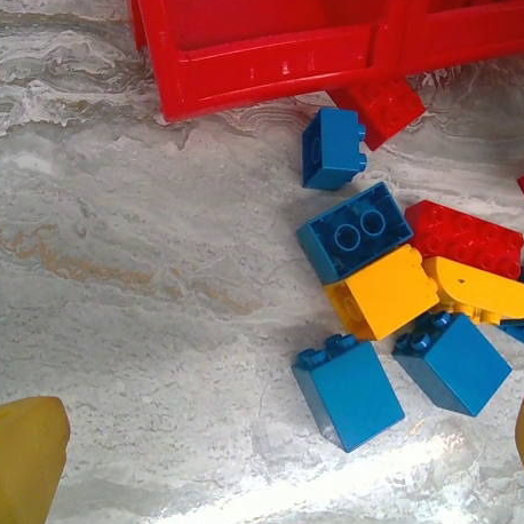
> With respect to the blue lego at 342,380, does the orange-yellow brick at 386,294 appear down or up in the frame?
Up.
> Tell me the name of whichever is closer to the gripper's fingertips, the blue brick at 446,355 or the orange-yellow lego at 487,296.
The blue brick.
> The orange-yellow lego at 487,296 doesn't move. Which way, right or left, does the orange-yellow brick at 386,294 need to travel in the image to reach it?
Right.
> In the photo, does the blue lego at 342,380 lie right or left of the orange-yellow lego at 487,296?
Left.
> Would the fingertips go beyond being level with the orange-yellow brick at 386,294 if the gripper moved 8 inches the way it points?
Yes.
